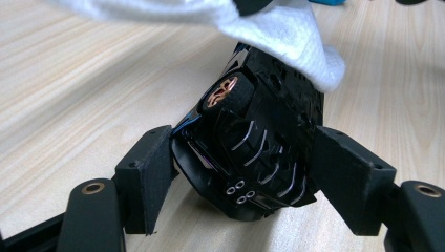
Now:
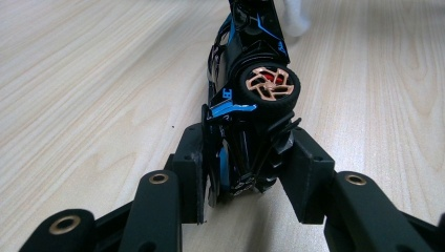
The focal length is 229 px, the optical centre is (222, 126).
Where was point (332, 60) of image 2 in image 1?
[350, 81]
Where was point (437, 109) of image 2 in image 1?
[435, 144]
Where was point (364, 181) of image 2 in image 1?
on the gripper
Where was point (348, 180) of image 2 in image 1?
on the gripper
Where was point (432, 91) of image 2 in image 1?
[433, 128]
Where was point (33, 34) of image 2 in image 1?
out of view
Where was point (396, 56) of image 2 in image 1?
[405, 89]
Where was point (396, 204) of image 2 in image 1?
hidden
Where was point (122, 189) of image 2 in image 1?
hidden
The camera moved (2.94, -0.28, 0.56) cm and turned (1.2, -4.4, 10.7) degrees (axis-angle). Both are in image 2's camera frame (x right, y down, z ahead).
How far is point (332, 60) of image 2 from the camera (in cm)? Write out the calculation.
Match in image 1: (350, 81)
Lens distortion: small
Without the rotation = (350, 81) rotated by (-1.2, 4.4, -10.7) degrees = (363, 58)
Parallax in x = 363 - 332 = 31 px
Pixels from centre = 363 - 222 = 141 px
Depth = (focal length * move right - pixels from centre * move ahead) / parallax = (229 * 2.94 - 141 * 0.56) / 31 = (673.26 - 78.96) / 31 = 594.3 / 31 = 19.2 cm
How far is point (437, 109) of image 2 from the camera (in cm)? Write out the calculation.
Match in image 1: (435, 144)
Lens distortion: small
Without the rotation = (435, 144) rotated by (-1.2, 4.4, -10.7) degrees = (470, 106)
Parallax in x = 470 - 437 = 33 px
Pixels from centre = 470 - 222 = 248 px
Depth = (focal length * move right - pixels from centre * move ahead) / parallax = (229 * 2.94 - 248 * 0.56) / 33 = (673.26 - 138.88) / 33 = 534.38 / 33 = 16.2 cm
